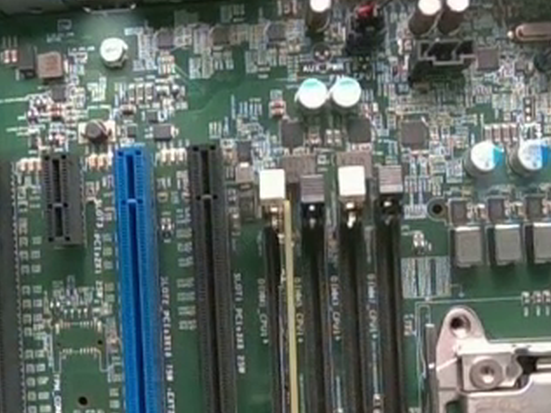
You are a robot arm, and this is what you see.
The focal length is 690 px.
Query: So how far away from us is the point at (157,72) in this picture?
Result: 0.198 m.
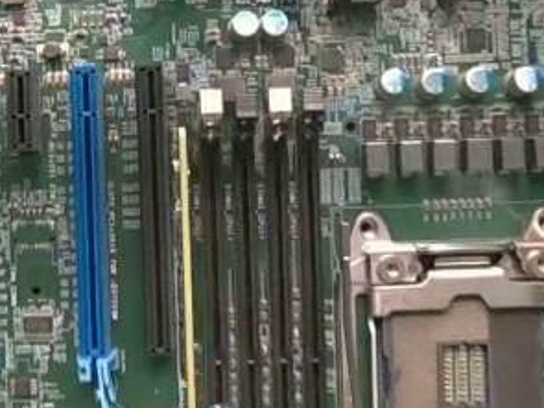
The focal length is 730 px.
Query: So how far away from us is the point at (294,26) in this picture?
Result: 0.235 m.
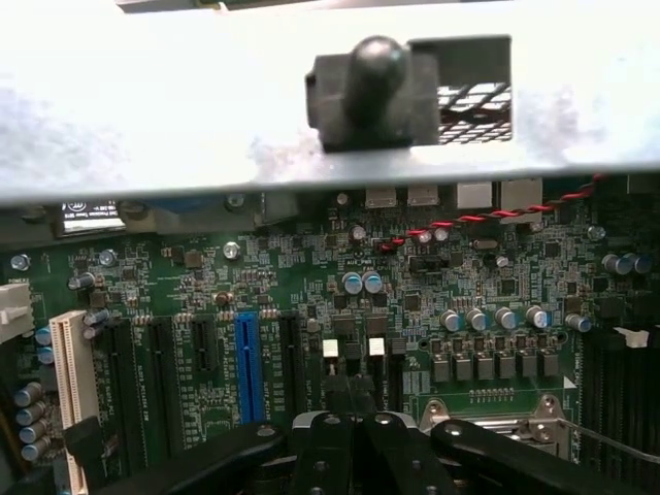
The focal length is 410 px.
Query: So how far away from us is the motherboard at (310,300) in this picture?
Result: 0.192 m.
